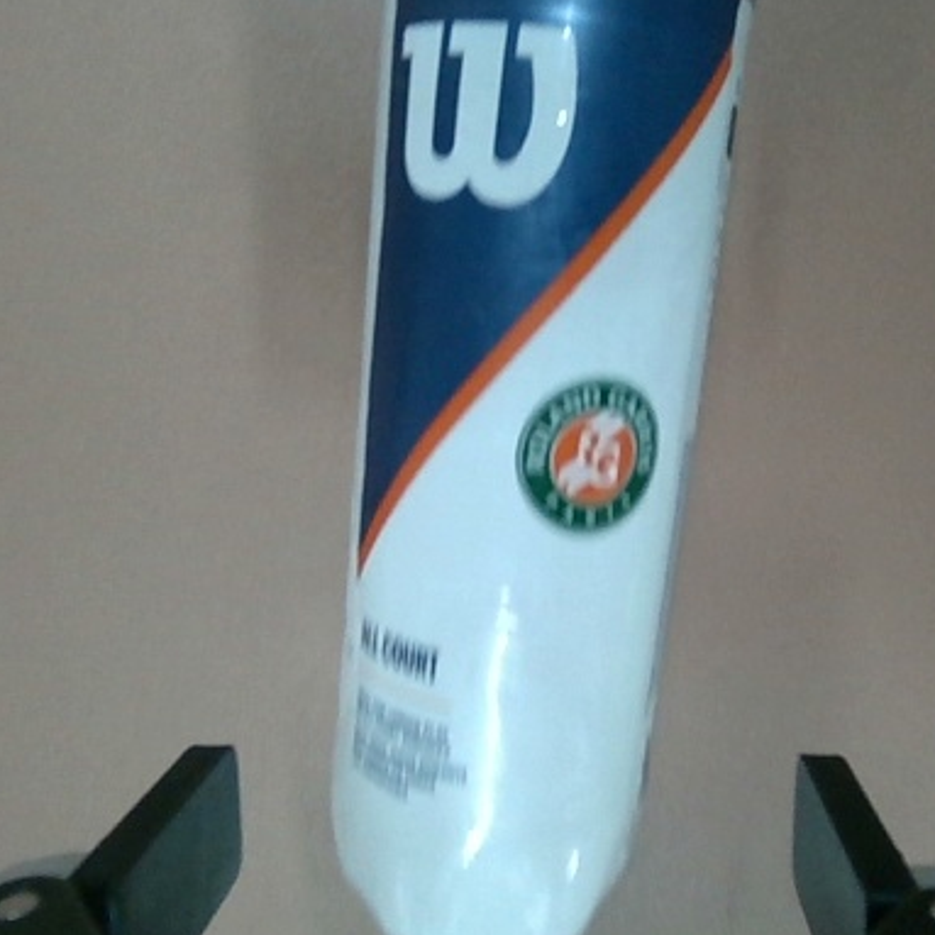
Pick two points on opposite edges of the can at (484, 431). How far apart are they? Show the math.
True size ≈ 6.6 cm
Endpoints: (363, 424), (690, 445)
Apparent size = √((690 − 363)² + (445 − 424)²) = 328 px
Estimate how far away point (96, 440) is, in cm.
24.9
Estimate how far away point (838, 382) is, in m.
0.253
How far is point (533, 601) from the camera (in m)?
0.182
